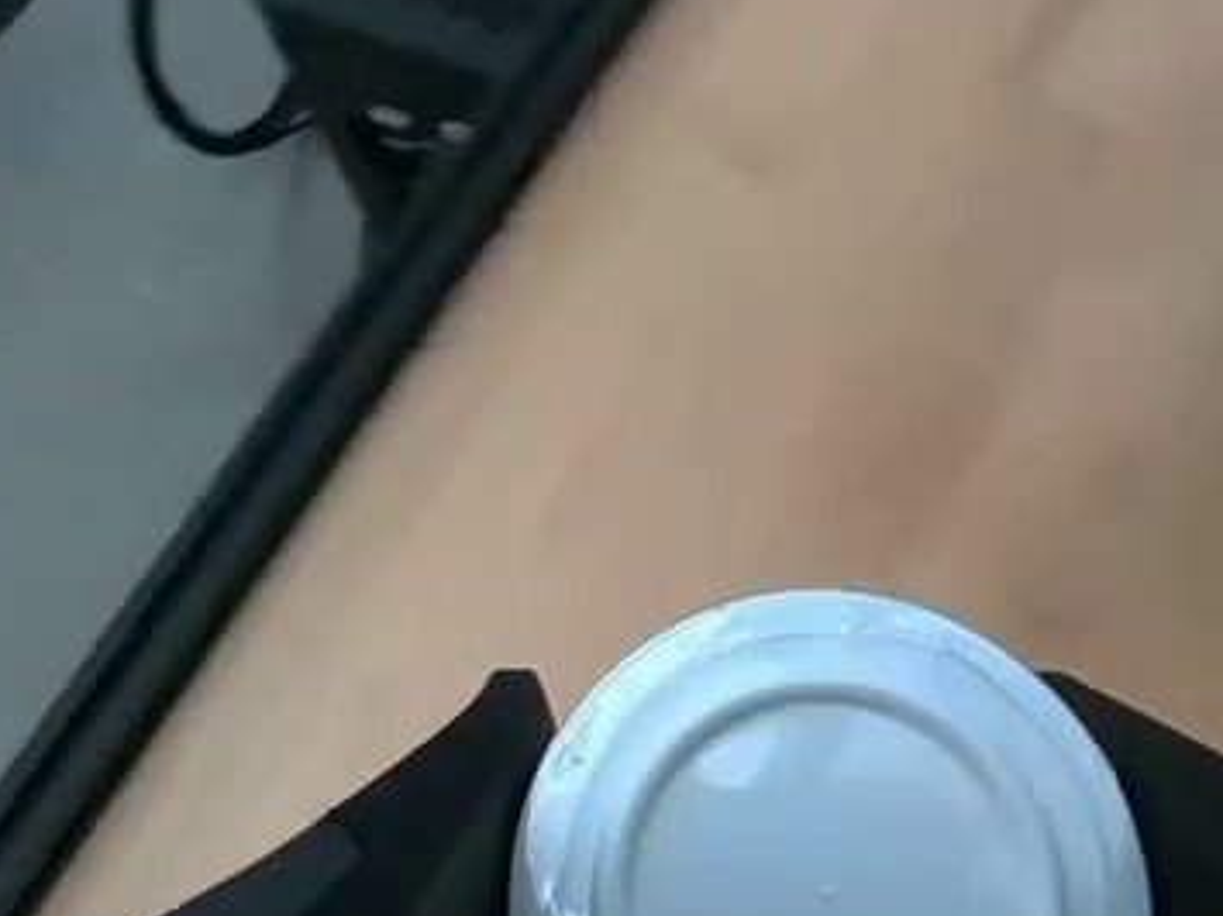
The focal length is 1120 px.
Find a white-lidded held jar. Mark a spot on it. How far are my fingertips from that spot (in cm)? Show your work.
Where the fingertips would meet: pixel (788, 744), depth ≈ 11.0 cm
White-lidded held jar: pixel (831, 876), depth ≈ 7.8 cm
Forward = object depth − fingertip depth = 7.8 − 11.0 = -3.2 cm
Right of the fingertips ≈ 0.0 cm
Down from the fingertips ≈ 0.4 cm
Total distance = √(forward² + right² + down²) = √((-3.2)² + 0.0² + 0.4²) = 3.2 cm
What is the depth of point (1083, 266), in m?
0.338
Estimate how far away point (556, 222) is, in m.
0.345
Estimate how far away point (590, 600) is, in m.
0.309
